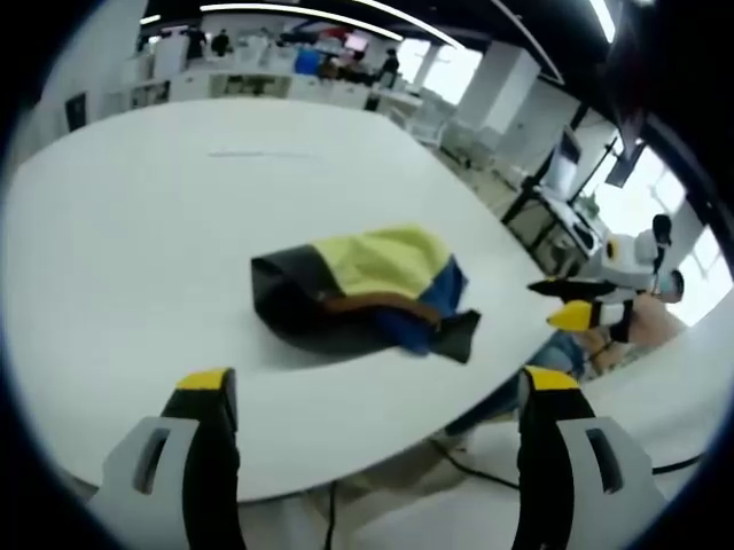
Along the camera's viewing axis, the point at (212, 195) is 32.0 cm out.
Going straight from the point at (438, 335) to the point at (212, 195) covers 40.5 cm.
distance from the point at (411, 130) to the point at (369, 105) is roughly 174.7 cm
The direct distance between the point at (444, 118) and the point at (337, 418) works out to 268.2 cm.
